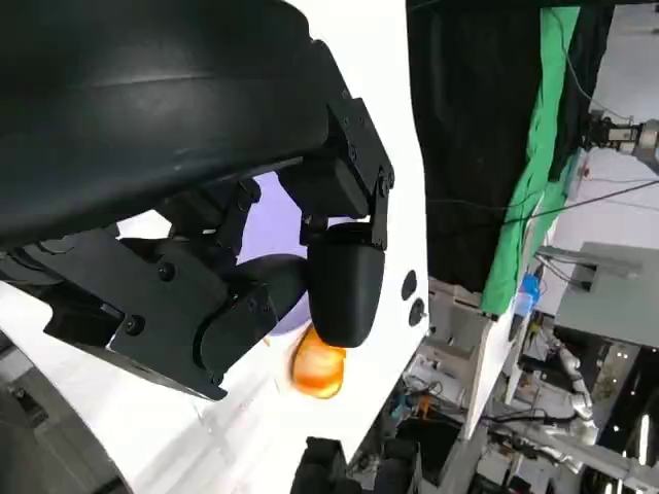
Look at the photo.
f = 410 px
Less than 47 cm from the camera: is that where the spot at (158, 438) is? Yes
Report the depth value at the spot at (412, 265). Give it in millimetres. About 696 mm from the camera.
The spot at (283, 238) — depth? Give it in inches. Somewhere near 15.8 in.
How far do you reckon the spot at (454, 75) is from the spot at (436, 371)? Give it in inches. The distance is about 81.8 in.
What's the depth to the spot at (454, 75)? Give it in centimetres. I'd estimate 82.8 cm.
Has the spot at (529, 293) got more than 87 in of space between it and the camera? No
